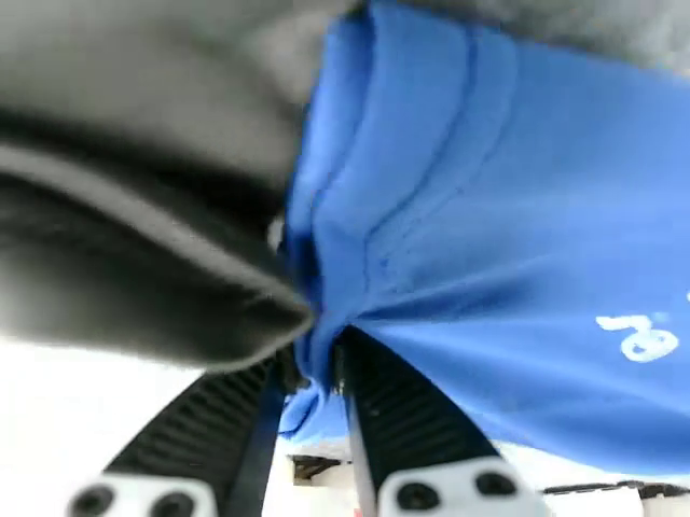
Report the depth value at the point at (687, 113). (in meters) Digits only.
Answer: 0.079
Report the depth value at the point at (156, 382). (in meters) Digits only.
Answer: 0.168
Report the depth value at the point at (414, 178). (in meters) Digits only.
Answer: 0.086
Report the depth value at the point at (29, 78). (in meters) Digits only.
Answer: 0.076
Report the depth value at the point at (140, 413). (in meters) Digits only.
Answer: 0.193
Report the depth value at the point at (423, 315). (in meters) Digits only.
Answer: 0.119
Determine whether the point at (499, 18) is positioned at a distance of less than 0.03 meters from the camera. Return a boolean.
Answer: False
